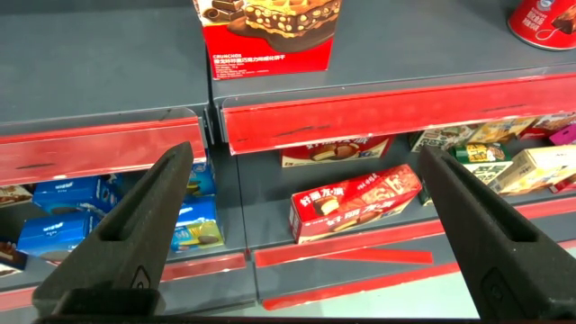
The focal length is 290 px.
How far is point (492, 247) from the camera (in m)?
0.08
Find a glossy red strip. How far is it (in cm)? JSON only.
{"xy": [320, 120], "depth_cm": 23.1}
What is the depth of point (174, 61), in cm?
24.5
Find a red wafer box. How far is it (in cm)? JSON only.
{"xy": [346, 203], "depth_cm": 48.0}
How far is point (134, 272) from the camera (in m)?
0.07
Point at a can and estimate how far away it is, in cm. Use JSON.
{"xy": [543, 18], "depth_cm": 24.3}
